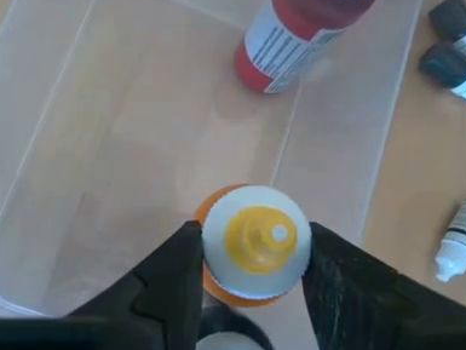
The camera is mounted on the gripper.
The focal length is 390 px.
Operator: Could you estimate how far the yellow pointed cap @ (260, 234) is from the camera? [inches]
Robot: 3.5
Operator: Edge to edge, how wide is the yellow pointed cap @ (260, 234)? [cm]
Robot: 1.6
